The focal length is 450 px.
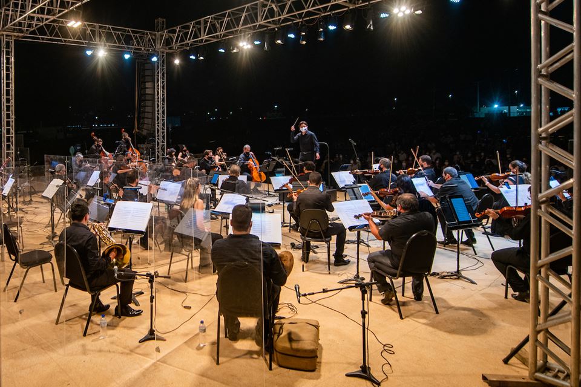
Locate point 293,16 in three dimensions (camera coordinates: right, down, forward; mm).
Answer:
(98, -5236, 13336)

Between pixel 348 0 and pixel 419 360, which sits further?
pixel 348 0

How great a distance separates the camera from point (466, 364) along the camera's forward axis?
4.05 m

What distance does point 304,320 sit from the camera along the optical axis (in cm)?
427

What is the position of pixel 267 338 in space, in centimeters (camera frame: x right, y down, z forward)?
(-21, 128, 398)

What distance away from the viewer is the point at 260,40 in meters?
13.9

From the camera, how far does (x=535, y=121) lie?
3588 mm

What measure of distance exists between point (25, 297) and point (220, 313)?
330 centimetres

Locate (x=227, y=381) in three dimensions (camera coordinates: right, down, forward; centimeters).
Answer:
(-52, 155, 370)

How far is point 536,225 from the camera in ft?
11.9

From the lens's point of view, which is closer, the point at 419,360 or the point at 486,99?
the point at 419,360

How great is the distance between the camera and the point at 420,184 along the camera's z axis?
779 centimetres

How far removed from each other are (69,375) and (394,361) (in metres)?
2.84

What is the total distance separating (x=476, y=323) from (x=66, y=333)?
4366 mm

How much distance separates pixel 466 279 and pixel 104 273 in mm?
4744

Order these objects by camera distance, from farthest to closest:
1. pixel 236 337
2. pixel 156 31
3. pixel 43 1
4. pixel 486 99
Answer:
pixel 486 99 → pixel 156 31 → pixel 43 1 → pixel 236 337

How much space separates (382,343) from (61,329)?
132 inches

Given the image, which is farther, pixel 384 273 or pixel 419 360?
pixel 384 273

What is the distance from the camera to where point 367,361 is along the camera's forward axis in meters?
4.07

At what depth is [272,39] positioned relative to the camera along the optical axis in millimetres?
13812

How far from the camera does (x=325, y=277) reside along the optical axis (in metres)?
6.50

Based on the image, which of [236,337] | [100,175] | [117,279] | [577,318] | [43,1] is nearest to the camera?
[577,318]

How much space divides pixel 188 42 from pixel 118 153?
456cm
